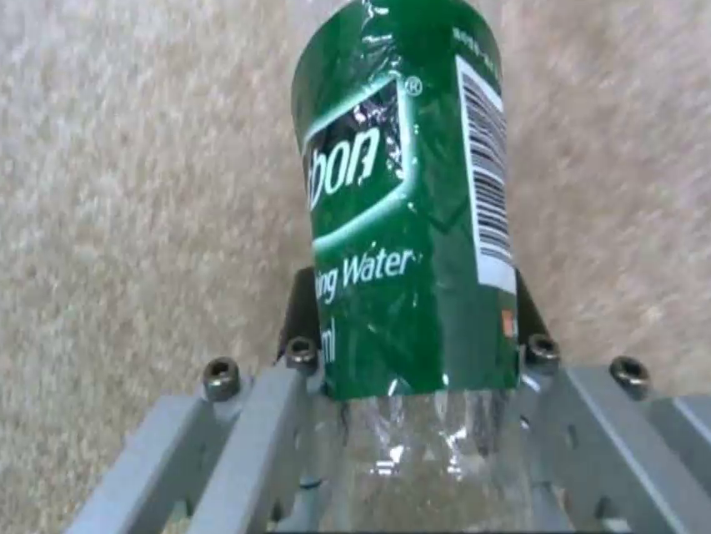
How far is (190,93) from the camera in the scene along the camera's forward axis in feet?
0.50

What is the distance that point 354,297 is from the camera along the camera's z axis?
9.3 cm

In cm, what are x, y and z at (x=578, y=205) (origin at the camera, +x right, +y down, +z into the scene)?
(8.1, -1.7, 14.6)

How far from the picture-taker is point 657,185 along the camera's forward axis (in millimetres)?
148

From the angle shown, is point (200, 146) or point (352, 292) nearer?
point (352, 292)

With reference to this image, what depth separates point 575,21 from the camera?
162 millimetres

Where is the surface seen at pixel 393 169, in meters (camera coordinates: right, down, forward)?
(0.008, -0.016, 0.091)

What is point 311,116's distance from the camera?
105mm

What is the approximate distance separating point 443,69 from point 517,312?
4.8 centimetres

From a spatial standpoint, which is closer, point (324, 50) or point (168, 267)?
point (324, 50)

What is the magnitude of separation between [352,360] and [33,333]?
0.372 feet

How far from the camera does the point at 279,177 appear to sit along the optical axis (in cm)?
14.8

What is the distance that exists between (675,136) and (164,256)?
19.2cm

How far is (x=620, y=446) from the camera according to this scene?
6.6cm

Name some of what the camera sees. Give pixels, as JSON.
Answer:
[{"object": "clear bottle", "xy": [410, 194]}]

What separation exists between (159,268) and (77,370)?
35 millimetres

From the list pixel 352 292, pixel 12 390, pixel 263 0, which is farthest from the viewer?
pixel 263 0

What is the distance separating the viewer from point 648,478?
2.38 inches
